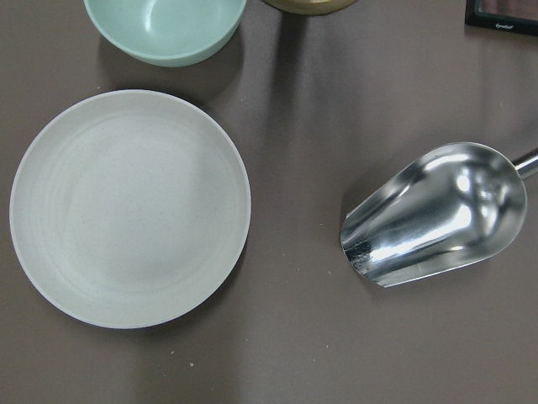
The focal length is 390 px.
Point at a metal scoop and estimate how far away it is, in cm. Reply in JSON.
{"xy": [452, 209], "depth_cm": 32.2}
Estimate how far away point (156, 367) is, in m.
0.335
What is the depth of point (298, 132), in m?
0.358
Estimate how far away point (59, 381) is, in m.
0.333
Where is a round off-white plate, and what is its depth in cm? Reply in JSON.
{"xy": [129, 208], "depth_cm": 34.6}
